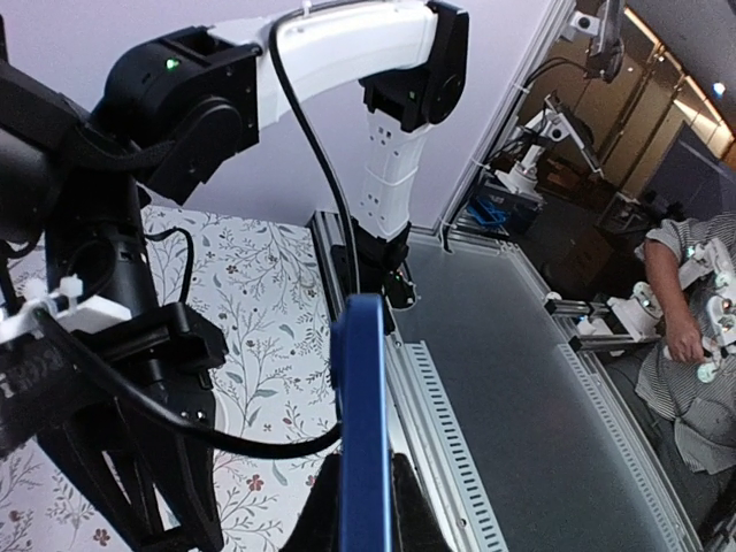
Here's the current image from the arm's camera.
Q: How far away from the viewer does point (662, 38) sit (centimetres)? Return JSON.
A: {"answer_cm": 294.7}
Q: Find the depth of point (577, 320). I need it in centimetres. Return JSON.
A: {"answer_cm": 84.2}
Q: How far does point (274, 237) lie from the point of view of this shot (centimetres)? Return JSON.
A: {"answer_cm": 67.9}
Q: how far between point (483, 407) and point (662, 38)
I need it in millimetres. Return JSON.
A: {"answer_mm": 4846}
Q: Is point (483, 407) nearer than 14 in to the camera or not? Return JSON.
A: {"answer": false}
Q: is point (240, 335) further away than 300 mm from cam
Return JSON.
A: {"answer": true}
